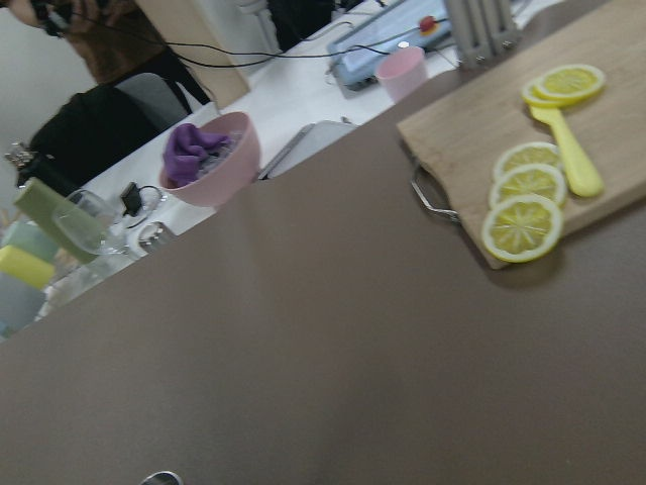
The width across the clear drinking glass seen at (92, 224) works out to 8 cm.
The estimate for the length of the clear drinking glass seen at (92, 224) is 11 cm.
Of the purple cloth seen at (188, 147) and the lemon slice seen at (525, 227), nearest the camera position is the lemon slice.
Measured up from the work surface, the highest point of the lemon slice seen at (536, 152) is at 2 cm.
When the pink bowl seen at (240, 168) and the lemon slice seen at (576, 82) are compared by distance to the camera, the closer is the lemon slice.
